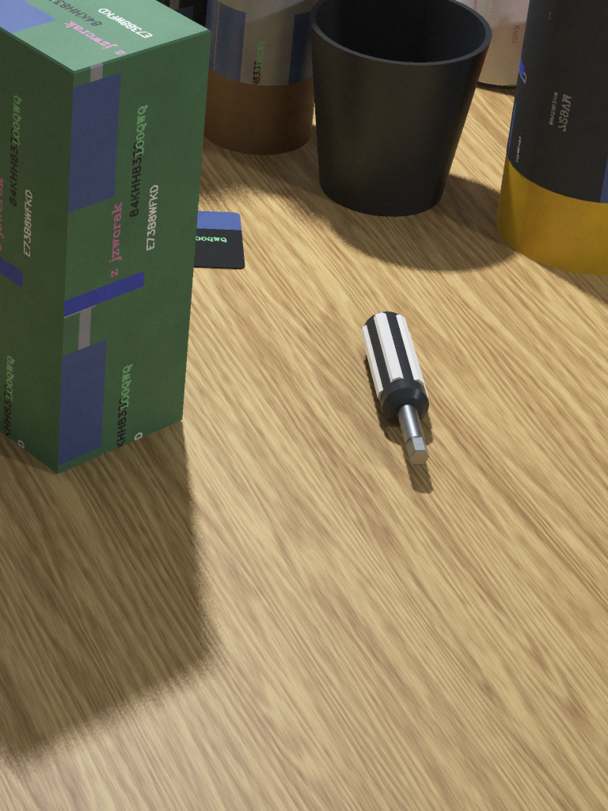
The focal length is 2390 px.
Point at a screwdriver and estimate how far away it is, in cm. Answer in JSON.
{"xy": [397, 378], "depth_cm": 103.9}
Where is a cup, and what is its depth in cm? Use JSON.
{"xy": [389, 104], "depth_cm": 115.6}
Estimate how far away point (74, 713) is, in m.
0.872
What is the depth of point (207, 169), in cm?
122.6
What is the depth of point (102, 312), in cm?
96.5
